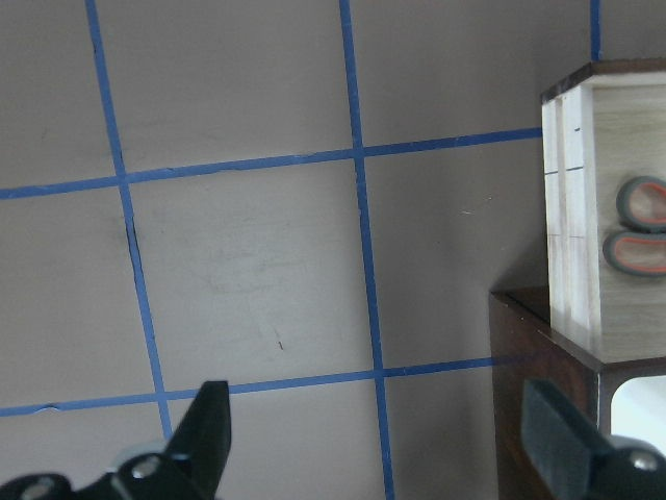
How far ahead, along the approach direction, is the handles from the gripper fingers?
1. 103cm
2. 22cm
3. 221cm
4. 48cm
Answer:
2. 22cm
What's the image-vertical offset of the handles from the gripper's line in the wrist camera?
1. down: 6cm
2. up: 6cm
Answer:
2. up: 6cm
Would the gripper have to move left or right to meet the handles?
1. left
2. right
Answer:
2. right
